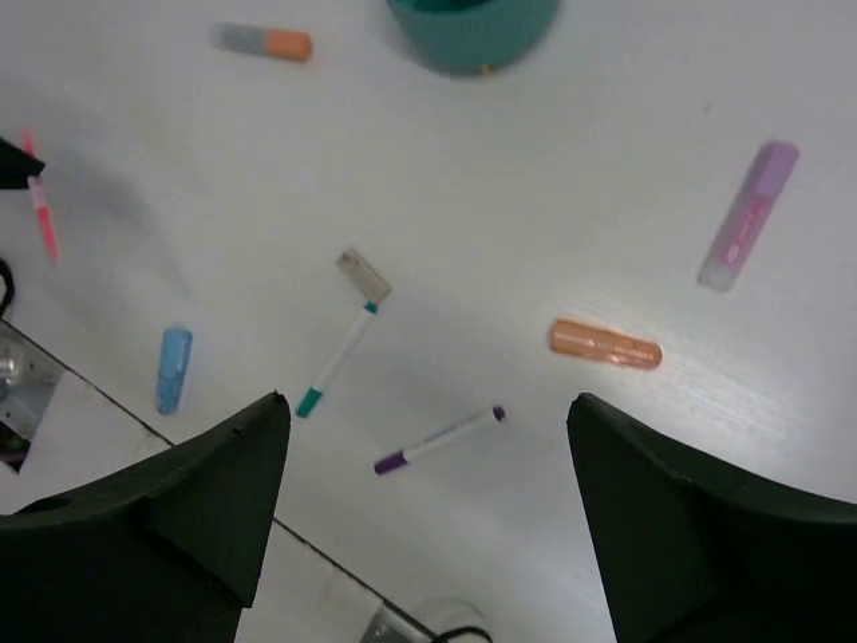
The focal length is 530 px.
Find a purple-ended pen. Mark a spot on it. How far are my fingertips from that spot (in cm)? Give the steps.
Where the fingertips would meet: at (428, 404), depth ≈ 14.9 cm
Purple-ended pen: at (496, 414), depth ≈ 43.1 cm
Forward = object depth - fingertip depth = 43.1 - 14.9 = 28.2 cm
Right of the fingertips ≈ 5.0 cm
Down from the fingertips ≈ 4.9 cm
Total distance = √(forward² + right² + down²) = √(28.2² + 5.0² + 4.9²) = 29.1 cm
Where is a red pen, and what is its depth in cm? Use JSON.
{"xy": [36, 186], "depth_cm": 39.4}
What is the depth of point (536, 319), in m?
0.433
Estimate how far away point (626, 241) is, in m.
0.418
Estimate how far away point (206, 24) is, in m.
0.539
